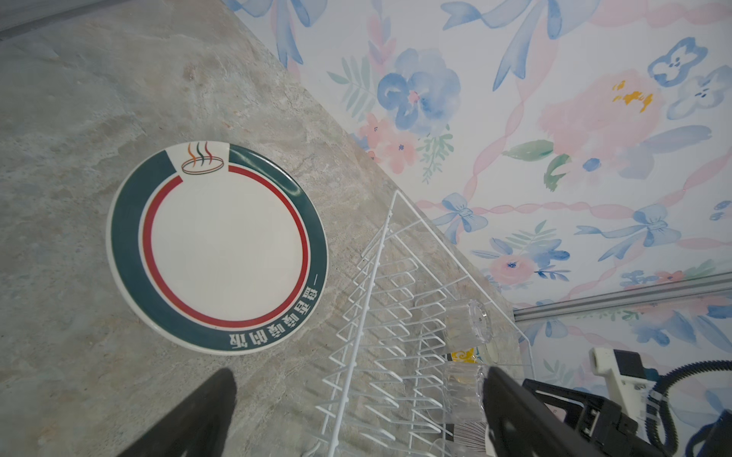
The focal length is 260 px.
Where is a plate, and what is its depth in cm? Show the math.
Position in the image: (217, 246)
Edge pixels: (152, 327), (281, 169)
Span in the image = √((281 − 152)² + (327 − 169)²) = 204 px
True span ≈ 19.7 cm
Distance = focal length × true span / span in the image = 260 × 19.7 / 204 = 25.1 cm
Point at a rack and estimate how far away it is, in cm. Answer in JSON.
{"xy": [382, 406], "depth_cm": 36.5}
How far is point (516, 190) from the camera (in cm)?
58.7
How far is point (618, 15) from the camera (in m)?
0.360
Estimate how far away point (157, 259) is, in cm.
21.3
